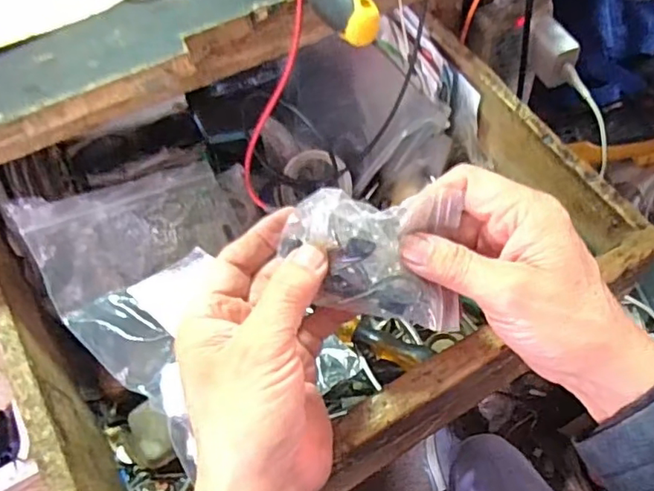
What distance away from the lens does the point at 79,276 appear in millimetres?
373

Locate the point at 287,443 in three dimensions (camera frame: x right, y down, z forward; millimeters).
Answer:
(-17, 88, 246)

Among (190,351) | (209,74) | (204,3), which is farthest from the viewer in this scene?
(209,74)

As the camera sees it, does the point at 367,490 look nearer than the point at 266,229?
No

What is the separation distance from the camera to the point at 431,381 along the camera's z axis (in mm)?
315

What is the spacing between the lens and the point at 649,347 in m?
0.26

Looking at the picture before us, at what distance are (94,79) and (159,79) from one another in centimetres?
3.5

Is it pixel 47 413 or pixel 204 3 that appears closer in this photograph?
pixel 47 413

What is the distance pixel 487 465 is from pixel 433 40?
1.277ft

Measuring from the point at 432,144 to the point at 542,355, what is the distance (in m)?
0.26

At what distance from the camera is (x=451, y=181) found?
298 millimetres

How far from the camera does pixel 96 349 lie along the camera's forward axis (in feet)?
1.17

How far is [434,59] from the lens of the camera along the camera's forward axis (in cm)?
46.9

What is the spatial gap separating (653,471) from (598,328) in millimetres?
81

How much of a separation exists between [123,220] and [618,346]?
0.32 meters

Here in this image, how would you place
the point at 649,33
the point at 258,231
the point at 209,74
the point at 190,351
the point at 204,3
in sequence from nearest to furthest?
1. the point at 190,351
2. the point at 258,231
3. the point at 204,3
4. the point at 209,74
5. the point at 649,33

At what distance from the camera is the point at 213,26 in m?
0.36

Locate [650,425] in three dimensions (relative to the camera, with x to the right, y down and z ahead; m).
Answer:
(0.158, 0.087, 0.261)

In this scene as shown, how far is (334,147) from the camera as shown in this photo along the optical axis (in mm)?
479

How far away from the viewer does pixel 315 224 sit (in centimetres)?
28.5

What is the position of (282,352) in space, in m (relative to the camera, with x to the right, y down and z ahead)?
(-0.020, 0.049, 0.255)

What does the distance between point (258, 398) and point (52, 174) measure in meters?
0.31

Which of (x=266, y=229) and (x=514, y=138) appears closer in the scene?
(x=266, y=229)
